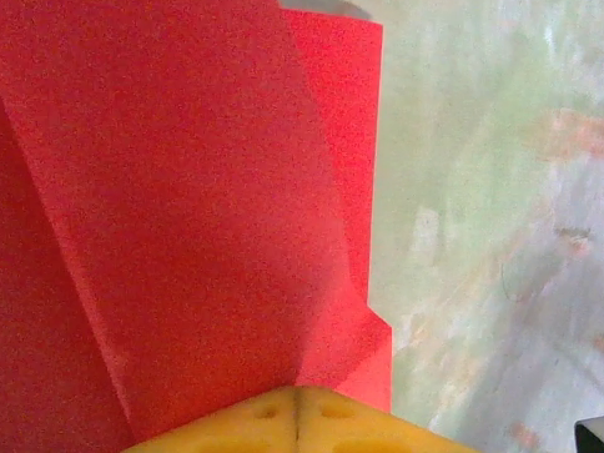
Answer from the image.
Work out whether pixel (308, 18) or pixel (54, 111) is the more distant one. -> pixel (308, 18)
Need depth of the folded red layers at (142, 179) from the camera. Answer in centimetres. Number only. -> 5.9
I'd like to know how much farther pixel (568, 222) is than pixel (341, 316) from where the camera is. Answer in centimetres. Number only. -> 13.3
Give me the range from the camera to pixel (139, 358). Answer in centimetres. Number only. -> 6.5
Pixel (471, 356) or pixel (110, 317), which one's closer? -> pixel (110, 317)
